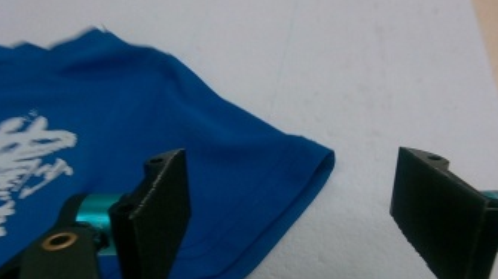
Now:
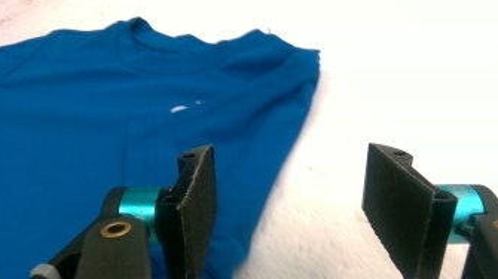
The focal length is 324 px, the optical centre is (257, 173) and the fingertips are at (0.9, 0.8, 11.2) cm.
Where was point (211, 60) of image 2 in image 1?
[48, 64]
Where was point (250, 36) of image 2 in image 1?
[88, 36]
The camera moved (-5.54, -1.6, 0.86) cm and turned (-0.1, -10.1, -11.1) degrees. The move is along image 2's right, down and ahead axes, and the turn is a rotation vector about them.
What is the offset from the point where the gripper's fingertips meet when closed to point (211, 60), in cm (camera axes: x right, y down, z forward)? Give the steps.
Match in image 1: (48, 64)
Lens distortion: small
With the camera's turn undone = (48, 64) rotated by (0.1, 10.1, 11.1) degrees = (143, 43)
Shift in x = 143 − 211 = -68 px
Pixels from centre = 143 − 257 = -114 px
Depth = (focal length × move right − pixels from centre × move ahead) ÷ shift = (324 × (-5.54) − (-114) × 0.86) ÷ (-68) = (-1794.96 − (-98.04)) ÷ (-68) = -1696.92 ÷ (-68) = 25.0 cm
Right of the camera = (x − centre x) × depth ÷ focal length = (211 − 257) × 25.0 ÷ 324 = -3.5 cm
Down from the camera = (y − centre y) × depth ÷ focal length = (60 − 173) × 25.0 ÷ 324 = -8.7 cm
From the fingertips = (right, down, depth) − fingertips = (-3.5, -8.7, 25.0) − (0.9, 0.8, 11.2) = (-4.4, -9.5, 13.8) cm
If I closed now, would that point be between the fingertips? no
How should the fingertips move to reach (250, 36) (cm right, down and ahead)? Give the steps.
Match in image 1: (88, 36)
Lens distortion: small
With the camera's turn undone = (88, 36) rotated by (0.1, 10.1, 11.1) degrees = (182, 21)
Shift in x = 182 − 250 = -68 px
Pixels from centre = 182 − 257 = -75 px
Depth = (focal length × move right − pixels from centre × move ahead) ÷ shift = (324 × (-5.54) − (-75) × 0.86) ÷ (-68) = (-1794.96 − (-64.5)) ÷ (-68) = -1730.46 ÷ (-68) = 25.4 cm
Right of the camera = (x − centre x) × depth ÷ focal length = (250 − 257) × 25.4 ÷ 324 = -0.5 cm
Down from the camera = (y − centre y) × depth ÷ focal length = (36 − 173) × 25.4 ÷ 324 = -10.7 cm
From the fingertips = (right, down, depth) − fingertips = (-0.5, -10.7, 25.4) − (0.9, 0.8, 11.2) = (-1.4, -11.5, 14.2) cm
If I closed now, would that point be between the fingertips? no
